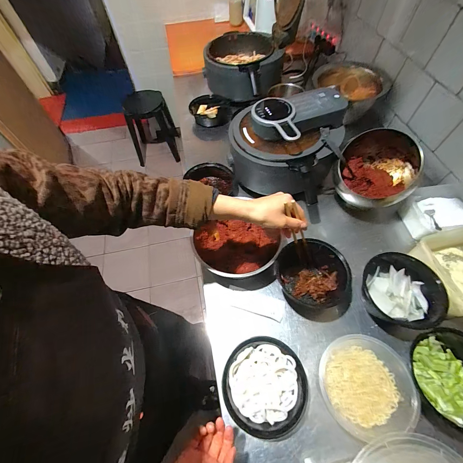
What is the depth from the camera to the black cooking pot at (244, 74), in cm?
102.0
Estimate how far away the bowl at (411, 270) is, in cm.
55.0
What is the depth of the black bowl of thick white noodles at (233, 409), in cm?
49.3
